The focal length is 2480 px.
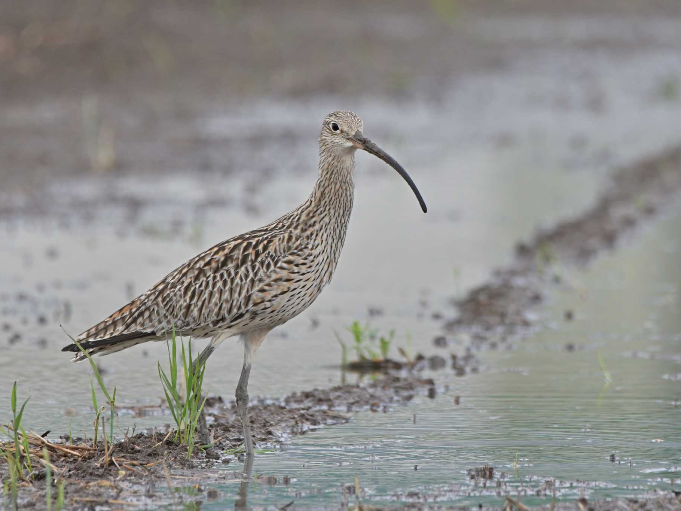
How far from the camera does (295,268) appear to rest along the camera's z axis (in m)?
12.8

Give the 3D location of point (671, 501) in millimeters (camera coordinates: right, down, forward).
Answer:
(1427, 1058, 10709)

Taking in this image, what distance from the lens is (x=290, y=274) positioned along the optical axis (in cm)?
1277

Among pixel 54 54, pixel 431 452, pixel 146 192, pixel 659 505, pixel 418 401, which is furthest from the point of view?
pixel 54 54

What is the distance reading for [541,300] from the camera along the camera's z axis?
774 inches

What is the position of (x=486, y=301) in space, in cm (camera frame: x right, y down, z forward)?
(113, 36, 1922)

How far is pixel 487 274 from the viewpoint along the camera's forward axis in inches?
838

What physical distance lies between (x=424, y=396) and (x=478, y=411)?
34.8 inches

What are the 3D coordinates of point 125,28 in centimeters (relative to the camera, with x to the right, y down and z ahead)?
(-390, -412, 4513)

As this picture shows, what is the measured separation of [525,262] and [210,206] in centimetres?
587

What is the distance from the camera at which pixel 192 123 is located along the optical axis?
122 ft

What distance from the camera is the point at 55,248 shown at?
2328cm

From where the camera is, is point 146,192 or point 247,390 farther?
point 146,192

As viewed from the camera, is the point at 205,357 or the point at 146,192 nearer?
the point at 205,357

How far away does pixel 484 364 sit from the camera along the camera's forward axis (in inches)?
645

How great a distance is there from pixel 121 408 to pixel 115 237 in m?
9.86

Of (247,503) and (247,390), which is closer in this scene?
(247,503)

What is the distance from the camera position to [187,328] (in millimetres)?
13306

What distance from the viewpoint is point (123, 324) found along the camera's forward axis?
43.3ft

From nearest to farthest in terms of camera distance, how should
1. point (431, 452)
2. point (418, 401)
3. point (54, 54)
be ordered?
1. point (431, 452)
2. point (418, 401)
3. point (54, 54)

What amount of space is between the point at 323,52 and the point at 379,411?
33.0m

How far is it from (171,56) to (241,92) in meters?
2.62

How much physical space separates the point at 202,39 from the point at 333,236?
109 feet
